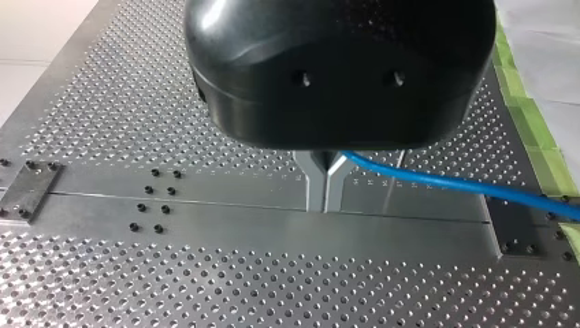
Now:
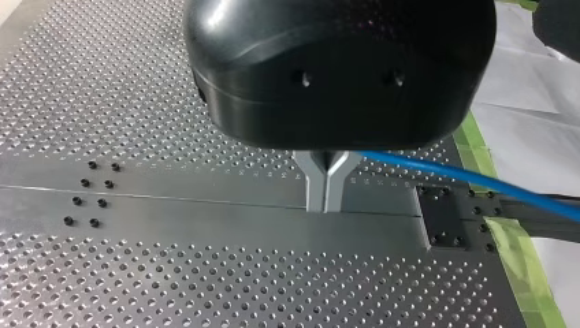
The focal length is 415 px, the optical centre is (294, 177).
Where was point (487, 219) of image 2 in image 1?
[563, 225]
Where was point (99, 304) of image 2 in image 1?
[164, 309]
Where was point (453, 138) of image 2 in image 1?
[520, 139]
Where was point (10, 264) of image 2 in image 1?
[81, 269]
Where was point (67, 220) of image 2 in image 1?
[133, 226]
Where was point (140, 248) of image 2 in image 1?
[202, 253]
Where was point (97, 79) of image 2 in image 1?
[157, 89]
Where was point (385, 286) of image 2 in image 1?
[453, 297]
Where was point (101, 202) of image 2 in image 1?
[165, 209]
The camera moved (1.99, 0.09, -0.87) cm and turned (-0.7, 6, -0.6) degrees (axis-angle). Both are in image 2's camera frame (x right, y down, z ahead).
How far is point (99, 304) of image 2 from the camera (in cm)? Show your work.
In image 1: (164, 309)
Lens distortion: small
Corrected for the turn = (164, 309) rotated by (0.7, -6, 0.6) degrees = (114, 307)
Disparity in x = 114 - 99 = 15 px
Pixels from centre = 114 - 294 = -180 px
Depth = (focal length × move right - pixels from centre × move ahead) / disparity = (415 × 1.99 - (-180) × (-0.87)) / 15 = (825.85 - 156.6) / 15 = 669.25 / 15 = 44.6 cm
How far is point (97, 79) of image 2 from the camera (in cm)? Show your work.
In image 1: (157, 89)
Lens distortion: small
Corrected for the turn = (157, 89) rotated by (0.7, -6, 0.6) degrees = (107, 78)
Disparity in x = 107 - 97 = 10 px
Pixels from centre = 107 - 294 = -187 px
Depth = (focal length × move right - pixels from centre × move ahead) / disparity = (415 × 1.99 - (-187) × (-0.87)) / 10 = (825.85 - 162.69) / 10 = 663.16 / 10 = 66.3 cm
